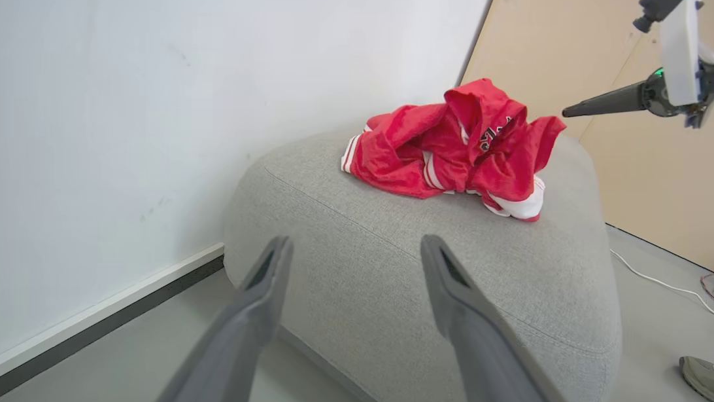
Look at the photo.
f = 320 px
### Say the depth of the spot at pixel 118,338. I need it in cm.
~51.0 centimeters.

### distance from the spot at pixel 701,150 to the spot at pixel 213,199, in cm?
~168.4 centimeters.

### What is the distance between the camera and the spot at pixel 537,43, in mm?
~1350 millimeters.

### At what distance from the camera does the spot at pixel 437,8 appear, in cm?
~104.4 centimeters.

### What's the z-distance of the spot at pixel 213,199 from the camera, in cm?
~60.2 centimeters.

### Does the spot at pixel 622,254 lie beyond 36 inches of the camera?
Yes.

